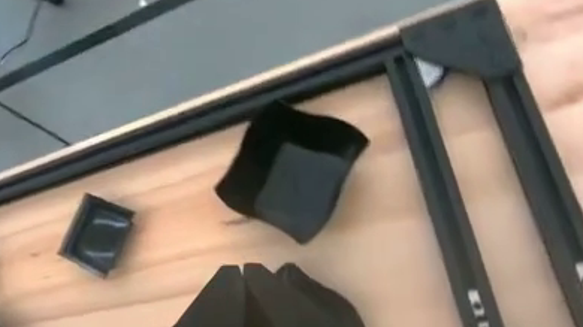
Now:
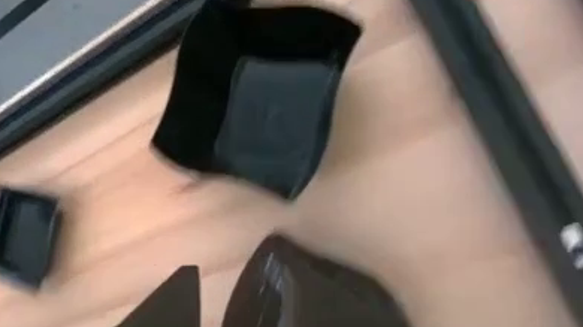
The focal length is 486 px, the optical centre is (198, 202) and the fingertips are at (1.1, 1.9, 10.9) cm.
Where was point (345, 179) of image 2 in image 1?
[340, 237]
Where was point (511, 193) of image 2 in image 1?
[444, 264]
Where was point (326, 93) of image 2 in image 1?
[338, 178]
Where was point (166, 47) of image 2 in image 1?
[235, 122]
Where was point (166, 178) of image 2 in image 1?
[218, 213]
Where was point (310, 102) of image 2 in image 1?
[326, 182]
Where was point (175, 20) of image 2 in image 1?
[246, 107]
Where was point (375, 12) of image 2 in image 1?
[380, 131]
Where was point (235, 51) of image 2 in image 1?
[282, 137]
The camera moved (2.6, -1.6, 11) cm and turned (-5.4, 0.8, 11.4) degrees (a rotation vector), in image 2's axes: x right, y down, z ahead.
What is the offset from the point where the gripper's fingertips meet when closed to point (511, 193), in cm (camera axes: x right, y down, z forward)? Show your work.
Match in image 1: (444, 264)
Lens distortion: small
Without the rotation = (444, 264) rotated by (5.4, -0.8, -11.4) degrees = (438, 169)
Disparity in x = 438 - 511 = -73 px
Pixels from centre = 438 - 198 = 240 px
Depth = (focal length · move right - pixels from centre · move ahead) / disparity = (486 · 2.6 - 240 · 11) / (-73) = (1263.6 - 2640) / (-73) = -1376.4 / (-73) = 18.9 cm
Right of the camera ≈ 12.4 cm
Down from the camera ≈ -0.4 cm
Offset = (right, down, depth) - fingertips = (12.4, -0.4, 18.9) - (1.1, 1.9, 10.9) = (11.3, -2.3, 8.0) cm
Is that point where the fingertips would close? no
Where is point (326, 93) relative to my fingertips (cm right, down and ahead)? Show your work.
Match in image 1: (338, 178)
Lens distortion: small, but the parallax is too slight for a reliable depth
Depth by eye ≈ 22.1 cm
Right of the camera = (x - centre x) · depth / focal length = (326 - 198) · 22.1 / 486 = 5.8 cm
Down from the camera = (y - centre y) · depth / focal length = (93 - 202) · 22.1 / 486 = -5.0 cm
Offset = (right, down, depth) - fingertips = (5.8, -5.0, 22.1) - (1.1, 1.9, 10.9) = (4.7, -6.9, 11.2) cm
Is that point where the fingertips would close? no
